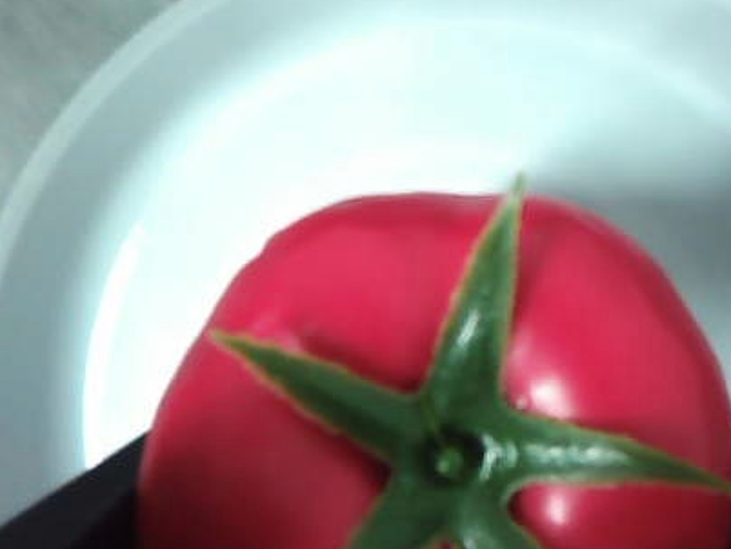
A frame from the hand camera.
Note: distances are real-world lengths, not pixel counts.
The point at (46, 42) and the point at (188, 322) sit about 3 inches from each other.
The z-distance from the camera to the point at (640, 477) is 3 inches.
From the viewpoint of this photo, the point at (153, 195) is 7 inches away.
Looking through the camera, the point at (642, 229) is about 6 inches away.
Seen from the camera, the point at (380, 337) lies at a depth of 4 inches.
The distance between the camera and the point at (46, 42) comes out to 7 inches.
